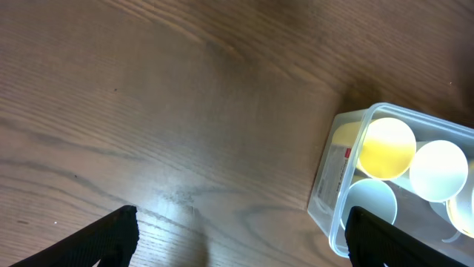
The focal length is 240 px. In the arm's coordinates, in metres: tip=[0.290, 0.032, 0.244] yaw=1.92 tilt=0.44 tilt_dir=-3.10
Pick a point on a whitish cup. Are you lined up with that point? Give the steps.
Whitish cup: pixel (438, 167)
Going straight down, the gripper lands at: (212, 149)
Gap right in the image ≈ 0.277 m
Gap up in the image ≈ -0.014 m
Image right, in the arm's axes = (cos(yaw), sin(yaw)) = (cos(1.92), sin(1.92)) = (-0.342, 0.940)
Image up, in the arm's axes = (-sin(yaw), cos(yaw)) = (-0.940, -0.342)
Move = gap right · image right + gap up · image up = 0.277 · (-0.342, 0.940) + (-0.014) · (-0.940, -0.342) = (-0.082, 0.265) m
Goal = tip + move = (0.290, 0.032) + (-0.082, 0.265) = (0.208, 0.297) m
Distance to move = √((-0.082)² + 0.265²) = 0.277 m
Lined up (within 0.02 m)? 0.277 ≥ 0.02, so no
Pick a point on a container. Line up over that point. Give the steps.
Container: pixel (418, 221)
Going straight down, the gripper lands at: (212, 149)
Gap right in the image ≈ 0.347 m
Gap up in the image ≈ -0.122 m
Image right, in the arm's axes = (cos(yaw), sin(yaw)) = (cos(1.92), sin(1.92)) = (-0.342, 0.940)
Image up, in the arm's axes = (-sin(yaw), cos(yaw)) = (-0.940, -0.342)
Move = gap right · image right + gap up · image up = 0.347 · (-0.342, 0.940) + (-0.122) · (-0.940, -0.342) = (-0.004, 0.368) m
Goal = tip + move = (0.290, 0.032) + (-0.004, 0.368) = (0.286, 0.400) m
Distance to move = √((-0.004)² + 0.368²) = 0.368 m
Lined up before the move (within 0.02 m)? 0.368 ≥ 0.02, so no
